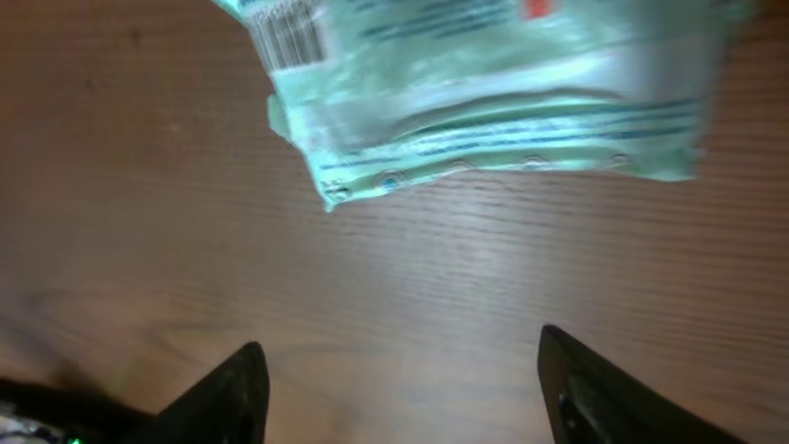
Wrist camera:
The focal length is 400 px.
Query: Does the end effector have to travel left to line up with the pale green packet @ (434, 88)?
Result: no
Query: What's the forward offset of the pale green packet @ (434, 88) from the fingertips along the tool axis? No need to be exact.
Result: approx. 6 cm
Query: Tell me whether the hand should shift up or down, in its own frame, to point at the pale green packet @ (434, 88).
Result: up
